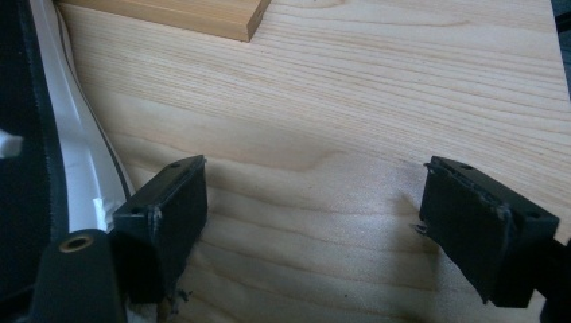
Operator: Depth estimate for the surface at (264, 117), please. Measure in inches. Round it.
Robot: 5
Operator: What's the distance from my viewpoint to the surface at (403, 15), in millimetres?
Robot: 157
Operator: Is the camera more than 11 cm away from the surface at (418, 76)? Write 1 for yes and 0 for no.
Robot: 1
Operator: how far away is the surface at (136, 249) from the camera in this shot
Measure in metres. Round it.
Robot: 0.06
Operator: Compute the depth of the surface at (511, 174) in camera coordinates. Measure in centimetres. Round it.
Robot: 11
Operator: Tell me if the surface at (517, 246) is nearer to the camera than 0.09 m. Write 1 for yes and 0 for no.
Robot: 1
